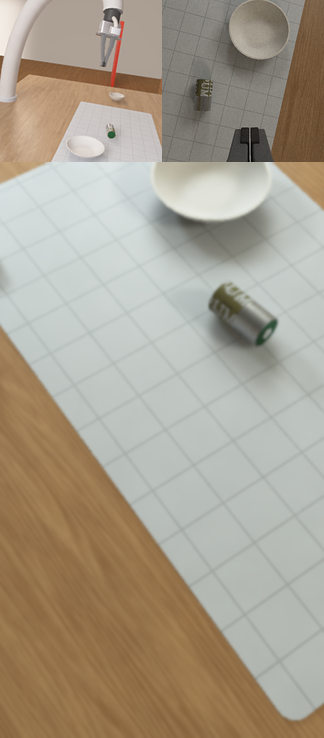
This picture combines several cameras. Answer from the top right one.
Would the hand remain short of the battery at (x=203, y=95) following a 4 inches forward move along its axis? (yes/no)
yes
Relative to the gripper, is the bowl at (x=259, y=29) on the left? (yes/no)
no
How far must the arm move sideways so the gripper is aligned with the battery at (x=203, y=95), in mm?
Something like 87 millimeters to the left.
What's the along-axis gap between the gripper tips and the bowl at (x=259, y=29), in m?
0.305 meters along the approach axis.
